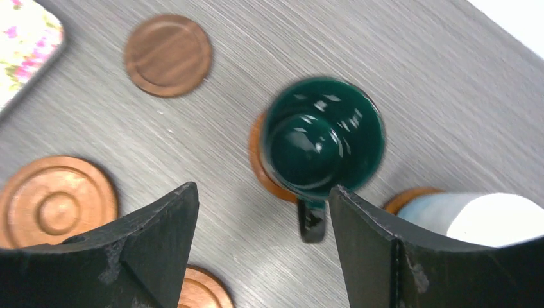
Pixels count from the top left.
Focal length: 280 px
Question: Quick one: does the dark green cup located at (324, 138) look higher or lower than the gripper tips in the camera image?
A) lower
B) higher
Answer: B) higher

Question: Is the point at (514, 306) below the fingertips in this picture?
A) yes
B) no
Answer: A) yes

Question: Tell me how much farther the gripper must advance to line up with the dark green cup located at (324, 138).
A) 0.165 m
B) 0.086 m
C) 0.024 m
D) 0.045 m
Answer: B) 0.086 m

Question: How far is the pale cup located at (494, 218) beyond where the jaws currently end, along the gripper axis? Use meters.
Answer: 0.008 m

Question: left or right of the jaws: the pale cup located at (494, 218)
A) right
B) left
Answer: A) right

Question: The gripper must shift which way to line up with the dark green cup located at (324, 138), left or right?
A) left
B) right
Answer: B) right

